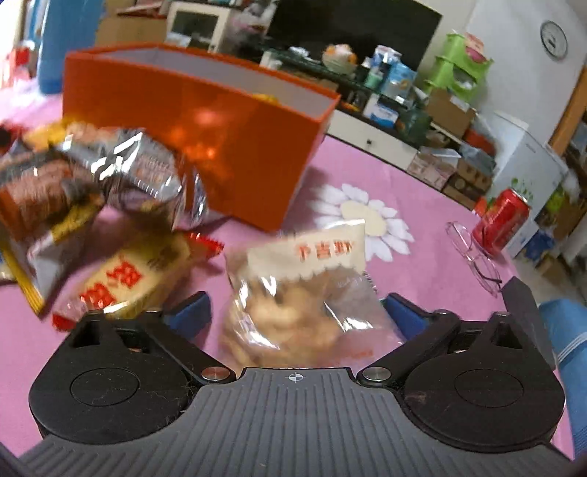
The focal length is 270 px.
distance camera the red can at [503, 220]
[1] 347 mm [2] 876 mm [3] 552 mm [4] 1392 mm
[1] 347 mm
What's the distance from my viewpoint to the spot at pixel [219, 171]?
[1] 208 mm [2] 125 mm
[1] 208 mm
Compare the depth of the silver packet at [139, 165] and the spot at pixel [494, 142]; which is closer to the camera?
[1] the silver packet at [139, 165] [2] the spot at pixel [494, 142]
[1] the silver packet at [139, 165]
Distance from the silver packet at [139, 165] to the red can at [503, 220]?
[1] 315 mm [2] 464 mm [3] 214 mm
[2] 464 mm
